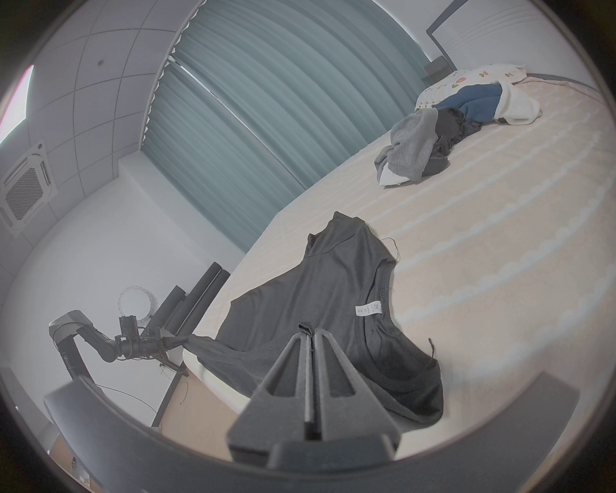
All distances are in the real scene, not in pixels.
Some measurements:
The spot at (162, 211) and the spot at (213, 145) sit about 1.4 m from each other.
Measured point to point, the spot at (193, 270) and the spot at (220, 272) are 0.4 m apart.
Relative to the spot at (438, 134), the spot at (213, 145) is further back by 1.4 m.
